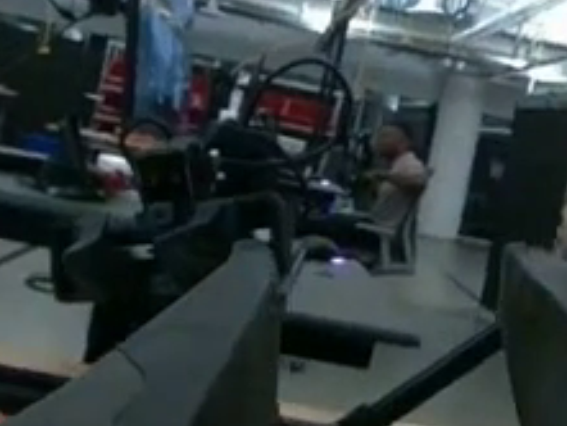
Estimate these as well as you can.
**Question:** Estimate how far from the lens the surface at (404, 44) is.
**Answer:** 222.5 inches

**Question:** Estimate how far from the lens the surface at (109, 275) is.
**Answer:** 24.3 inches

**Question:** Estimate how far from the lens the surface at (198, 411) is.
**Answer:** 2.6 inches

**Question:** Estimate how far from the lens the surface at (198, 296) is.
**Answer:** 3.6 inches

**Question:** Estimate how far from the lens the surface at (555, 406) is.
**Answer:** 3.5 inches

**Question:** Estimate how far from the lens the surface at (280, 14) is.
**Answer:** 218.9 inches

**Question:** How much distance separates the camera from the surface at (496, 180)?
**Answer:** 225.8 inches

